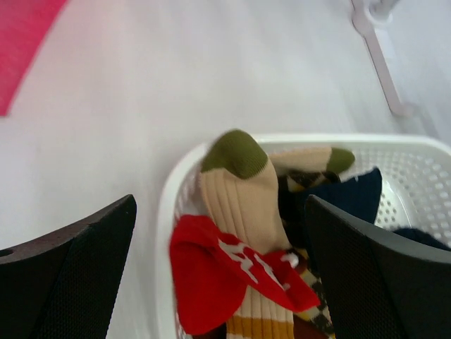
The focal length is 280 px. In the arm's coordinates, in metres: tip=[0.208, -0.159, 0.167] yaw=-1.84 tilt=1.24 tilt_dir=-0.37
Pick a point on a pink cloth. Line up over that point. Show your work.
Pink cloth: at (25, 19)
Spot straight below the gripper: (195, 226)
Offset right in the picture ≈ -0.182 m
Offset up in the picture ≈ 0.220 m
Picture right, in the arm's axes = (cos(yaw), sin(yaw)) = (cos(-1.84), sin(-1.84)) = (-0.266, -0.964)
Picture up, in the arm's axes = (-sin(yaw), cos(yaw)) = (0.964, -0.266)
Move = offset right × picture right + offset up × picture up = -0.182 × (-0.266, -0.964) + 0.220 × (0.964, -0.266) = (0.260, 0.117) m
Target = tip + move = (0.208, -0.159) + (0.260, 0.117) = (0.468, -0.042) m
Distance to move = √(0.260² + 0.117²) = 0.285 m
Lined up before the move (within 0.02 m)? 0.285 ≥ 0.02, so no
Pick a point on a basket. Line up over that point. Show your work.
Basket: at (414, 164)
Spot straight below the gripper: (195, 226)
Offset right in the picture ≈ 0.292 m
Offset up in the picture ≈ 0.094 m
Picture right, in the arm's axes = (cos(yaw), sin(yaw)) = (cos(-1.84), sin(-1.84)) = (-0.266, -0.964)
Picture up, in the arm's axes = (-sin(yaw), cos(yaw)) = (0.964, -0.266)
Move = offset right × picture right + offset up × picture up = 0.292 × (-0.266, -0.964) + 0.094 × (0.964, -0.266) = (0.013, -0.306) m
Target = tip + move = (0.208, -0.159) + (0.013, -0.306) = (0.221, -0.465) m
Distance to move = √(0.013² + (-0.306)²) = 0.306 m
Lined up before the move (within 0.02 m)? 0.306 ≥ 0.02, so no
